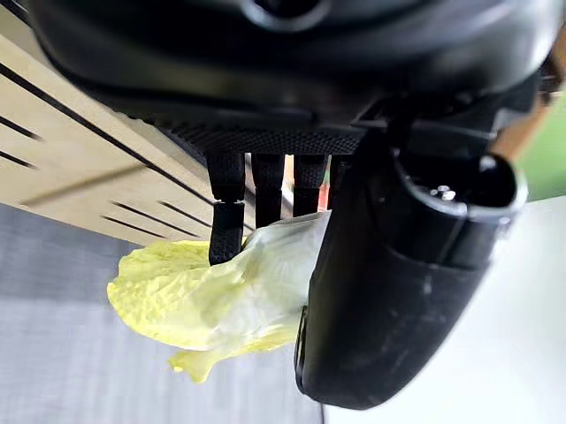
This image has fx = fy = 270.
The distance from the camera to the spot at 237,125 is 7 cm.
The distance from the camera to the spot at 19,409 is 55 cm.
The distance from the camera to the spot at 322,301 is 7 cm.
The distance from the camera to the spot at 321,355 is 8 cm.
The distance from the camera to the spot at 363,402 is 8 cm.
